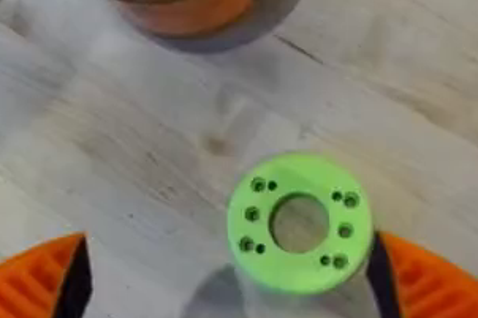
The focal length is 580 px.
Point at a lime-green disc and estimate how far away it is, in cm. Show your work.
Position in the image: (288, 176)
Opposite edges: (228, 224), (372, 224)
Size in pixels = 372 - 228 = 144 px
Actual size ≈ 8.8 cm
Distance from the camera = focal length × actual size / size in pixels = 580 × 8.8 / 144 = 35.4 cm
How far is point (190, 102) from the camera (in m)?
0.397
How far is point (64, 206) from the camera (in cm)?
40.4
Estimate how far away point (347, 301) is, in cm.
36.6
